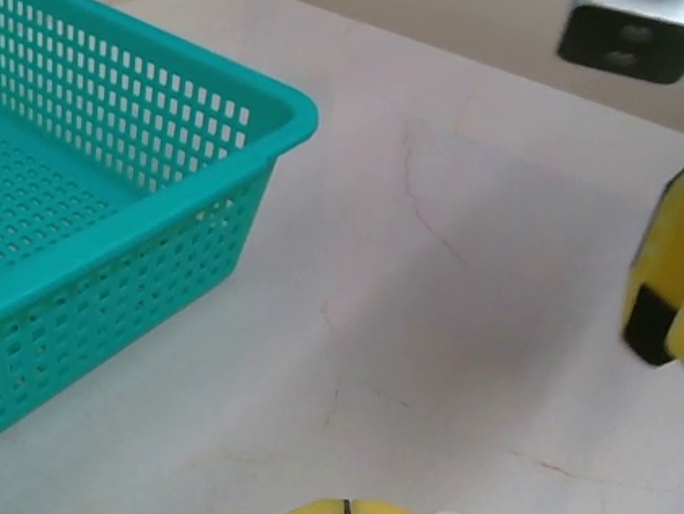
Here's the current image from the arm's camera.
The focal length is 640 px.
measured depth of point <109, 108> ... 403 mm.
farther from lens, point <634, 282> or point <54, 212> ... Point <54, 212>.
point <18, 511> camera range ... 250 mm.
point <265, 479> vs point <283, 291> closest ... Point <265, 479>.
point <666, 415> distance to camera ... 328 mm.
